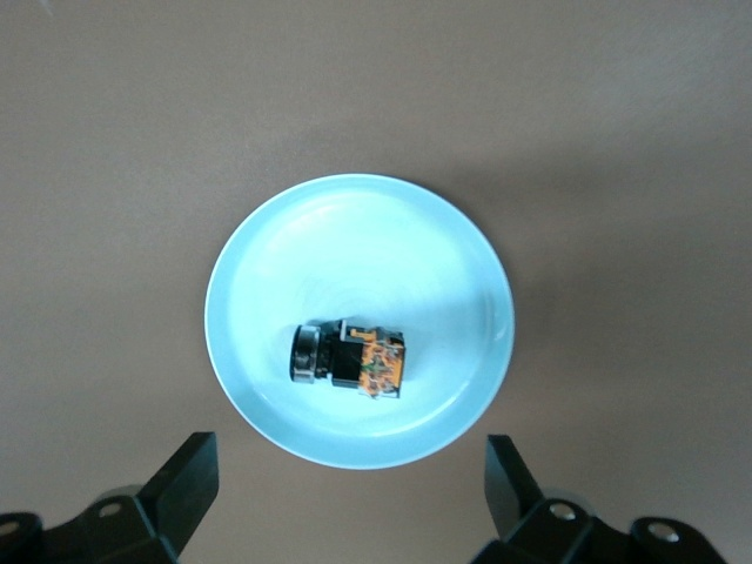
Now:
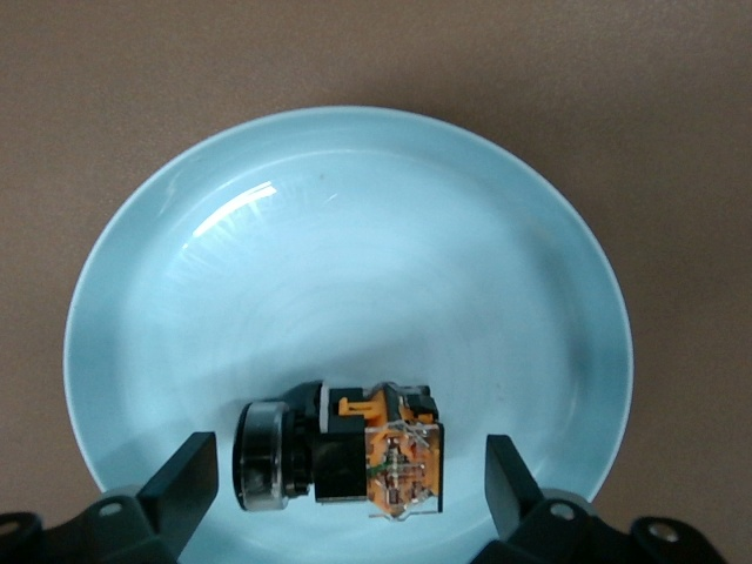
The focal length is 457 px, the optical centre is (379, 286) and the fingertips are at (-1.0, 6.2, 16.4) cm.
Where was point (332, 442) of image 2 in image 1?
[345, 347]
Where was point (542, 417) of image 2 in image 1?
[466, 360]
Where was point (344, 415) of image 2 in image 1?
[353, 336]
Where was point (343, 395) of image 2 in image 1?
[354, 328]
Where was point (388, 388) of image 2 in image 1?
[379, 329]
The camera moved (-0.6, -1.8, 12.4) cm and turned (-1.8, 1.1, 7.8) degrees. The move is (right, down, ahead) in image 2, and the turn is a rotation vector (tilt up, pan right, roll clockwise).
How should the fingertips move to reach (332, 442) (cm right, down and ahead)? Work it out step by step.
Match in image 1: (345, 347)
Lens distortion: small
With the camera's turn undone = (345, 347) rotated by (1.8, -1.1, -7.8) degrees = (344, 337)
Shift in y = 337 - 442 = -105 px
Pixels from centre = 337 - 286 = 51 px
Depth = (focal length * move down - pixels from centre * move ahead) / shift = (457 * (-1.8) - 51 * 12.4) / (-105) = (-822.6 - 632.4) / (-105) = -1455 / (-105) = 13.9 cm
Right of the camera = (x - centre x) * depth / focal length = (332 - 379) * 13.9 / 457 = -1.4 cm
Down from the camera = (y - centre y) * depth / focal length = (442 - 286) * 13.9 / 457 = 4.7 cm
Offset = (right, down, depth) - fingertips = (-1.4, 4.7, 13.9) - (-1.0, 6.2, 16.4) = (-0.4, -1.5, -2.5) cm
Between the fingers? maybe
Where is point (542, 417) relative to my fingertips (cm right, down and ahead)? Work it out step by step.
Match in image 1: (466, 360)
Lens distortion: small
With the camera's turn undone = (466, 360) rotated by (1.8, -1.1, -7.8) degrees = (465, 333)
Shift in y = 333 - 417 = -84 px
Pixels from centre = 333 - 286 = 47 px
Depth = (focal length * move down - pixels from centre * move ahead) / shift = (457 * (-1.8) - 47 * 12.4) / (-84) = (-822.6 - 582.8) / (-84) = -1405.4 / (-84) = 16.7 cm
Right of the camera = (x - centre x) * depth / focal length = (542 - 379) * 16.7 / 457 = 6.0 cm
Down from the camera = (y - centre y) * depth / focal length = (417 - 286) * 16.7 / 457 = 4.8 cm
Offset = (right, down, depth) - fingertips = (6.0, 4.8, 16.7) - (-1.0, 6.2, 16.4) = (7.0, -1.4, 0.3) cm
Between the fingers? no
